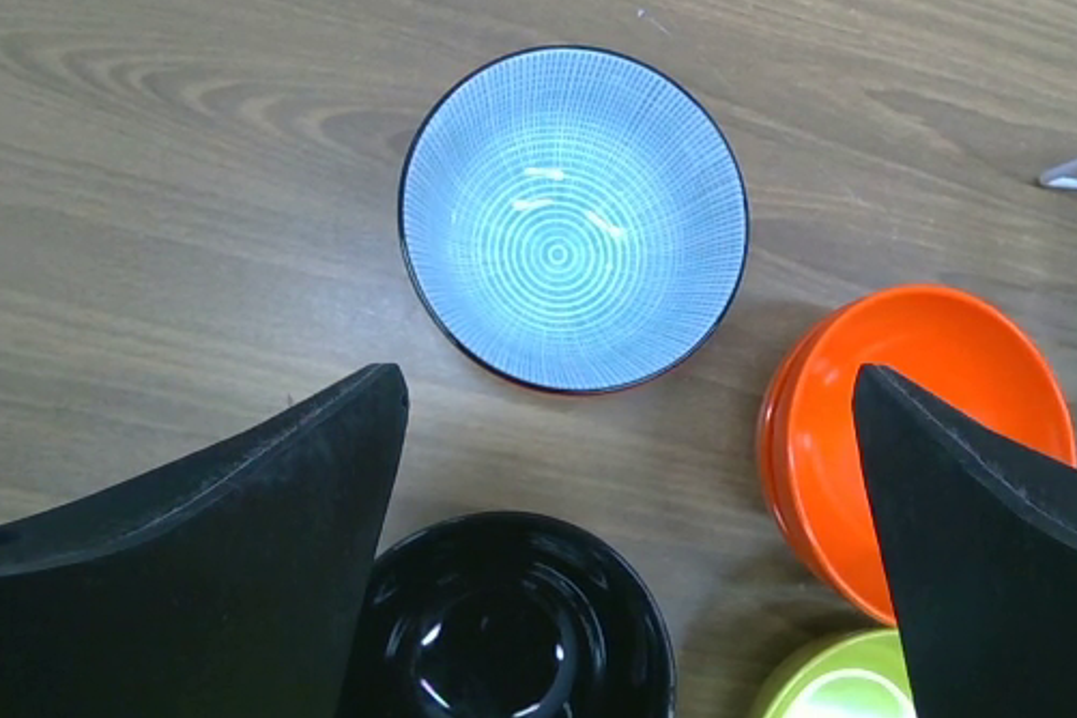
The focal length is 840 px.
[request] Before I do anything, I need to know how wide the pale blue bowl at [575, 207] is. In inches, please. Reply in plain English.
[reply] The estimated width of the pale blue bowl at [575, 207] is 4.4 in.
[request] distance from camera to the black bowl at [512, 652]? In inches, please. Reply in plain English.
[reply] The camera's distance to the black bowl at [512, 652] comes out to 11.8 in.
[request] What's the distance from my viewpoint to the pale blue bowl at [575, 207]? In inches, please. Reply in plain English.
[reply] Relative to the camera, the pale blue bowl at [575, 207] sits at a depth of 11.9 in.
